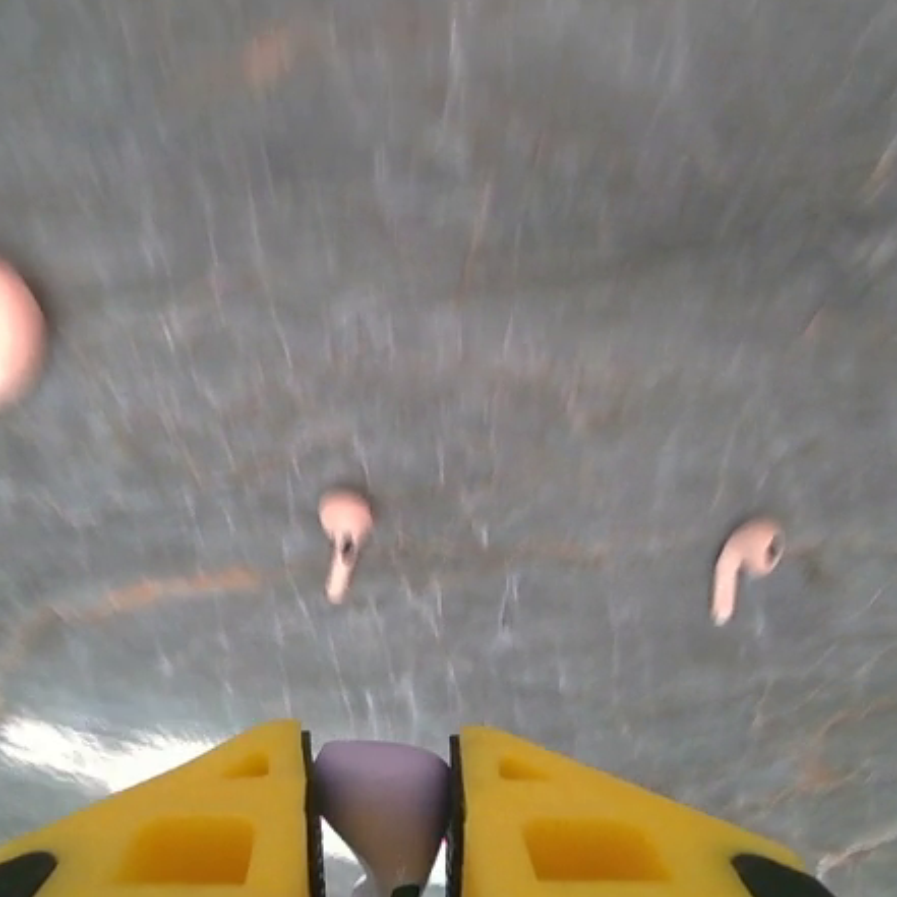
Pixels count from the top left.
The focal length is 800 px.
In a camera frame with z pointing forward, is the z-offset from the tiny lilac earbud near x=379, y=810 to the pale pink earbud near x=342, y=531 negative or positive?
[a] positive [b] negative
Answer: [a] positive
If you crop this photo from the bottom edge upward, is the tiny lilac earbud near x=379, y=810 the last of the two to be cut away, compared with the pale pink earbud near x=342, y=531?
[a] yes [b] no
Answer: [b] no
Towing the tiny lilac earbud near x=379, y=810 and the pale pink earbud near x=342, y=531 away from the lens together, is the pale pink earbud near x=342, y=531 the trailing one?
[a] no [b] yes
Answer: [a] no
